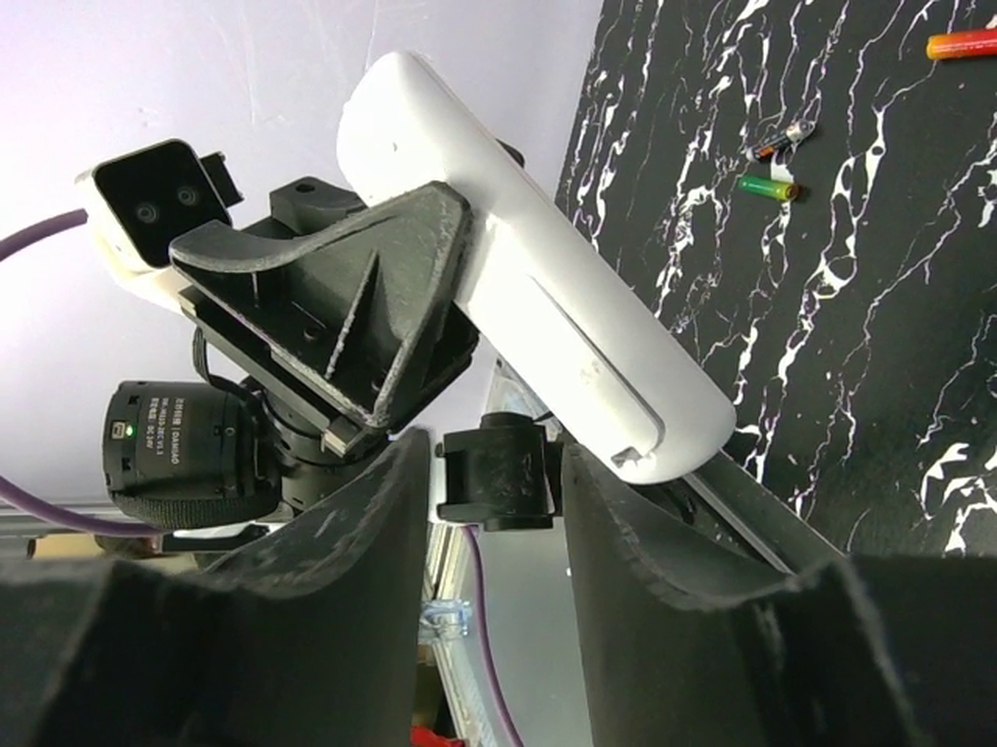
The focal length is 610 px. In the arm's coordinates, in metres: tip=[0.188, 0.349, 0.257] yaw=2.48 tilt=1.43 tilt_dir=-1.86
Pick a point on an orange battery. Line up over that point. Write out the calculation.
Orange battery: pixel (968, 42)
Where the gripper would land: (654, 468)
Offset right in the image ≈ 0.013 m
Offset up in the image ≈ 0.199 m
Image right, in the arm's axes = (cos(yaw), sin(yaw)) = (cos(2.48), sin(2.48)) = (-0.789, 0.614)
Image up, in the arm's axes = (-sin(yaw), cos(yaw)) = (-0.614, -0.789)
Move = offset right * image right + offset up * image up = 0.013 * (-0.789, 0.614) + 0.199 * (-0.614, -0.789) = (-0.132, -0.149) m
Target = tip + move = (0.188, 0.349) + (-0.132, -0.149) = (0.056, 0.200) m
Length of the move = sqrt((-0.132)^2 + (-0.149)^2) = 0.199 m
Lined up to begin with (within 0.02 m)? 0.199 >= 0.02, so no
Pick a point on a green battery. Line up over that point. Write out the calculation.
Green battery: pixel (781, 190)
Where the gripper would land: (654, 468)
Offset right in the image ≈ -0.098 m, ignoring height (the point only appears right of the landing spot because of the viewpoint)
Offset up in the image ≈ 0.194 m
Image right, in the arm's axes = (cos(yaw), sin(yaw)) = (cos(2.48), sin(2.48)) = (-0.789, 0.614)
Image up, in the arm's axes = (-sin(yaw), cos(yaw)) = (-0.614, -0.789)
Move = offset right * image right + offset up * image up = -0.098 * (-0.789, 0.614) + 0.194 * (-0.614, -0.789) = (-0.042, -0.213) m
Target = tip + move = (0.188, 0.349) + (-0.042, -0.213) = (0.146, 0.136) m
Length of the move = sqrt((-0.042)^2 + (-0.213)^2) = 0.217 m
Lined up to begin with (within 0.02 m)? 0.217 >= 0.02, so no
